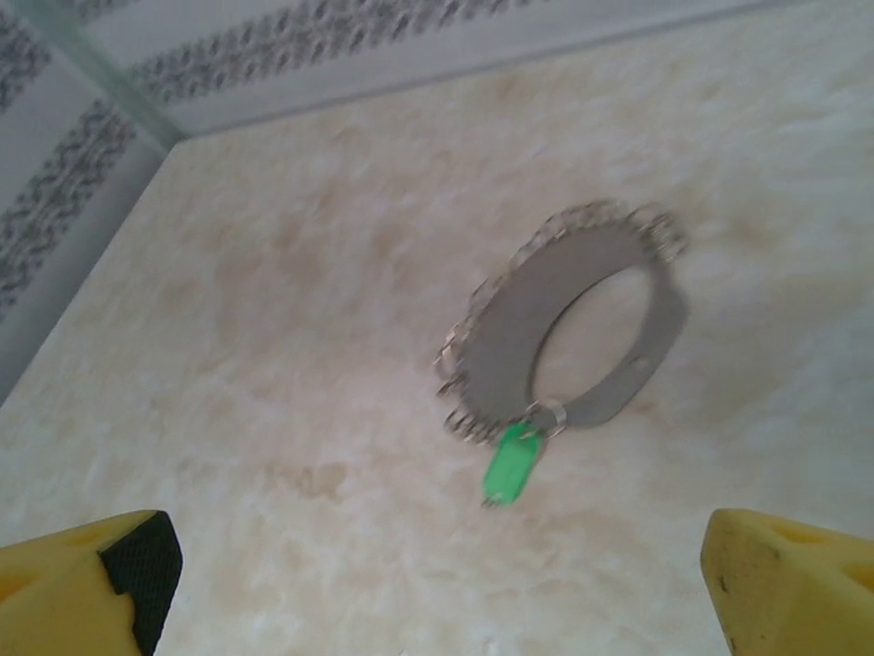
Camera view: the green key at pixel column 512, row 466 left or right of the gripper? Right
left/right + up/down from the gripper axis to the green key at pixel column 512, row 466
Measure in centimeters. Right by 4.4 centimetres, then down by 13.4 centimetres
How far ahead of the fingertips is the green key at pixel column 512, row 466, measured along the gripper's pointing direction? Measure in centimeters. 18.0 centimetres
